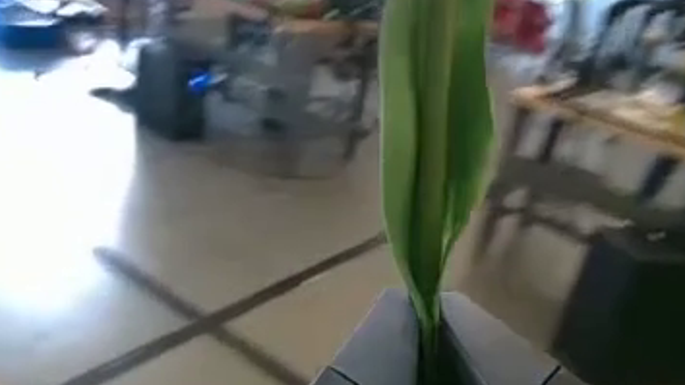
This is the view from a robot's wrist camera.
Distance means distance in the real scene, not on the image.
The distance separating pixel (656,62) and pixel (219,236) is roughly 206 cm.
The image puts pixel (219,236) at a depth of 276 cm.
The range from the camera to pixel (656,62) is 270 cm.
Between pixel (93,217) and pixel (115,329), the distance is 79 cm.
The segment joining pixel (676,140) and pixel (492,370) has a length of 262 cm.
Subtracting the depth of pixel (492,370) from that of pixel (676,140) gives 229 cm.
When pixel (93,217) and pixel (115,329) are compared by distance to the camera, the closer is pixel (115,329).
